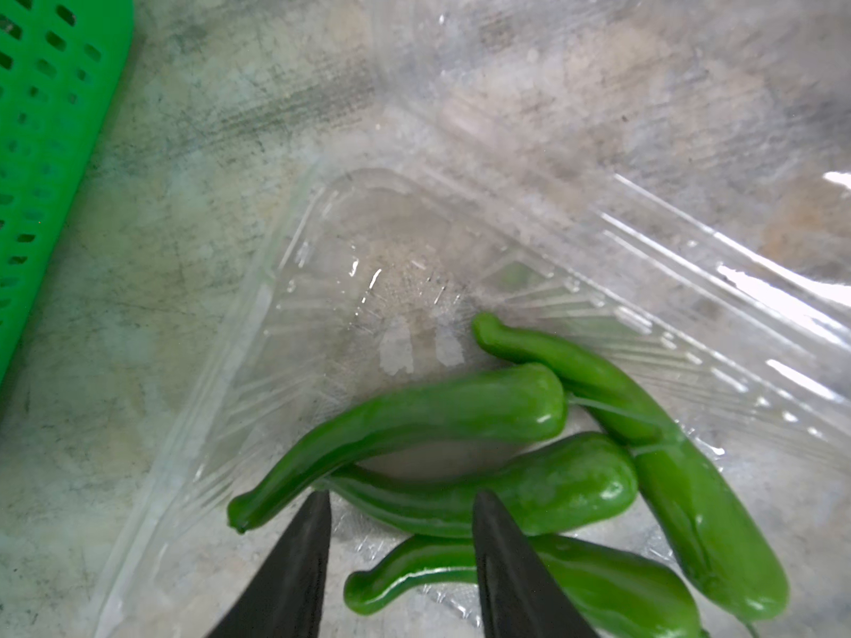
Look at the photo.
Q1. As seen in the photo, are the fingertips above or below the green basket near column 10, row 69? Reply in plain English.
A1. In the photo, the fingertips are below the green basket near column 10, row 69.

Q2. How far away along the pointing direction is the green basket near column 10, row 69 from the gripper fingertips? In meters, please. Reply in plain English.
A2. The approach-axis offset between the TCP and the green basket near column 10, row 69 is 0.049 metres.

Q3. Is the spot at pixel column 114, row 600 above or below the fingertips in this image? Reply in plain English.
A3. The spot at pixel column 114, row 600 appears below the fingertips in the image.

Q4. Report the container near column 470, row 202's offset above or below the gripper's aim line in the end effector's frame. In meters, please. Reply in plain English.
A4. The up/down move of the end effector in its own frame that lines it up with the container near column 470, row 202 is 0.063 metres up.

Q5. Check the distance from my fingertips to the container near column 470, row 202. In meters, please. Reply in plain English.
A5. Straight-line range from the fingertips to the container near column 470, row 202: 0.093 metres.

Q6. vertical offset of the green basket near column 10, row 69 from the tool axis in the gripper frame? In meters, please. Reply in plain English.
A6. For the arm to point straight at the green basket near column 10, row 69, its up/down shift in the gripper's own frame is 0.099 metres up.

